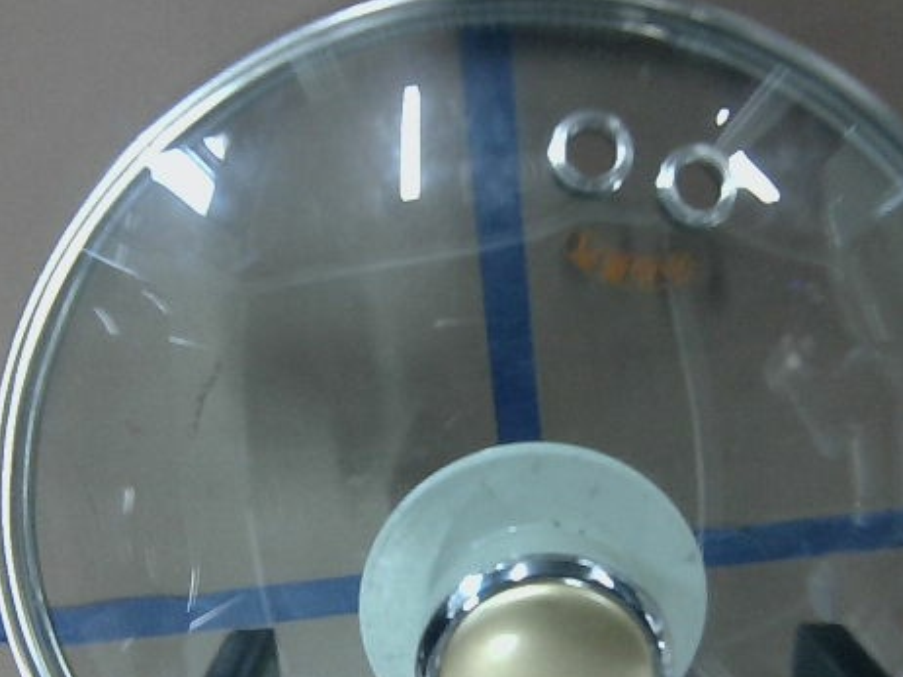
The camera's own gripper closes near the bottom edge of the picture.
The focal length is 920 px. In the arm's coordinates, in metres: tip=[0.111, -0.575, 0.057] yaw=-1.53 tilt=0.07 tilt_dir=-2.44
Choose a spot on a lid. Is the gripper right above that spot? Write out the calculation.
Lid: at (468, 220)
Going straight down, the gripper lands at: (535, 655)
Gap right in the picture ≈ -0.009 m
Gap up in the picture ≈ 0.071 m
Picture right, in the arm's axes = (cos(yaw), sin(yaw)) = (cos(-1.53), sin(-1.53)) = (0.041, -0.999)
Picture up, in the arm's axes = (-sin(yaw), cos(yaw)) = (0.999, 0.041)
Move = gap right * picture right + gap up * picture up = -0.009 * (0.041, -0.999) + 0.071 * (0.999, 0.041) = (0.071, 0.012) m
Goal = tip + move = (0.111, -0.575) + (0.071, 0.012) = (0.182, -0.563) m
Distance to move = sqrt(0.071^2 + 0.012^2) = 0.072 m
Lined up (within 0.02 m)? 0.072 >= 0.02, so no
